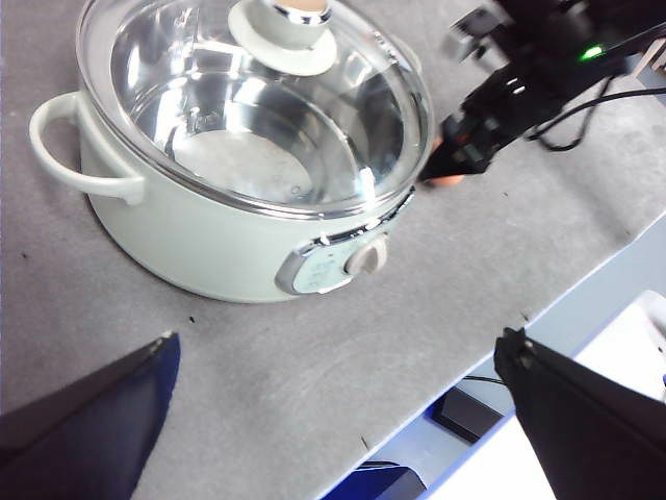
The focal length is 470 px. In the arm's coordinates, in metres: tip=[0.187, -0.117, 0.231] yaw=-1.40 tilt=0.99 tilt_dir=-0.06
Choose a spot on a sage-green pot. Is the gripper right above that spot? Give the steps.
Sage-green pot: at (187, 240)
Going straight down, the gripper lands at: (231, 476)
Error right in the image ≈ -0.052 m
Error up in the image ≈ 0.116 m
Image right, in the arm's axes = (cos(yaw), sin(yaw)) = (cos(-1.40), sin(-1.40)) = (0.170, -0.985)
Image up, in the arm's axes = (-sin(yaw), cos(yaw)) = (0.985, 0.170)
Move = error right × image right + error up × image up = -0.052 × (0.170, -0.985) + 0.116 × (0.985, 0.170) = (0.105, 0.071) m
Target = tip + move = (0.187, -0.117) + (0.105, 0.071) = (0.292, -0.046) m
Length of the move = √(0.105² + 0.071²) = 0.127 m
Lined up (within 0.02 m)? 0.127 ≥ 0.02, so no
